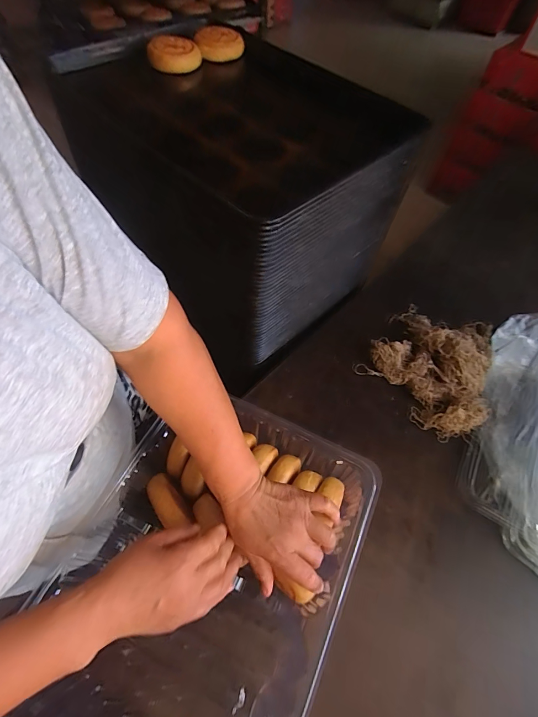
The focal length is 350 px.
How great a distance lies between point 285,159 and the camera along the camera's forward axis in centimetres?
54.9

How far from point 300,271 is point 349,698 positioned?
1.910 ft

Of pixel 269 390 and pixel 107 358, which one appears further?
pixel 269 390

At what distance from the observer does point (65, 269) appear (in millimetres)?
232

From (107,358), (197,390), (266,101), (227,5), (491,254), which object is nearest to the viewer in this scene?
(107,358)

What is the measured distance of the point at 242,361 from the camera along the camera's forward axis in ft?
2.113

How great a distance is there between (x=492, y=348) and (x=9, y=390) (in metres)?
0.771

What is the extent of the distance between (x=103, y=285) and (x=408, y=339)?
0.585 meters

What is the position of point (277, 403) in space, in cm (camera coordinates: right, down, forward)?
(1.6, 8.2, 64.2)

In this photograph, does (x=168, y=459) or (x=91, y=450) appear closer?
(x=91, y=450)

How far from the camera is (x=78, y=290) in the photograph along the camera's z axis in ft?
0.801

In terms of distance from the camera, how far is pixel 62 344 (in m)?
0.242

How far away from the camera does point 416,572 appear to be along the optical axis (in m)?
0.517

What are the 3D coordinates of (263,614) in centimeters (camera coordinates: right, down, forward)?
(-0.8, 34.3, 47.3)

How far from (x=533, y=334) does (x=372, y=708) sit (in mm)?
675

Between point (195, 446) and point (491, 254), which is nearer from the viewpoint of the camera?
point (195, 446)

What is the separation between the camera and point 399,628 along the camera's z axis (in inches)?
18.91

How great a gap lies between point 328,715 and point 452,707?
0.509 ft

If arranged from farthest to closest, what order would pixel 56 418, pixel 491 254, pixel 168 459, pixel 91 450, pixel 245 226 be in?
1. pixel 491 254
2. pixel 168 459
3. pixel 245 226
4. pixel 91 450
5. pixel 56 418

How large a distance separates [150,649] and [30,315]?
0.459 m

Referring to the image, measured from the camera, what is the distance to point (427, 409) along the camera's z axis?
64.5cm

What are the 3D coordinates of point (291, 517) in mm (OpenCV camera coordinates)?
(26, 181, 402)

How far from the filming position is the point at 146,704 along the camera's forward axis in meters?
0.424
